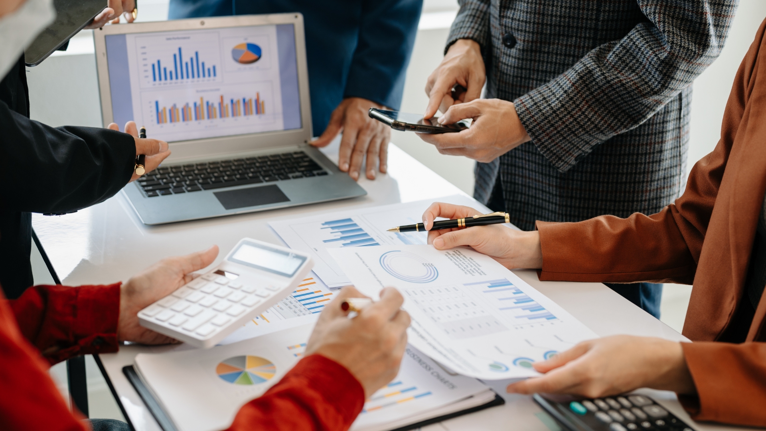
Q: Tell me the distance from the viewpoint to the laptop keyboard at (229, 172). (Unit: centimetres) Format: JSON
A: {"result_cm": 136.6}
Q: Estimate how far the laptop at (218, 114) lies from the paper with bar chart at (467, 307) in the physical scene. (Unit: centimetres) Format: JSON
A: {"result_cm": 59.1}
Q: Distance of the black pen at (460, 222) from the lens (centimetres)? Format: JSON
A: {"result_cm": 113.5}
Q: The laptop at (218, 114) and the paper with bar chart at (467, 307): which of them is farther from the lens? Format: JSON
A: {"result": "laptop"}
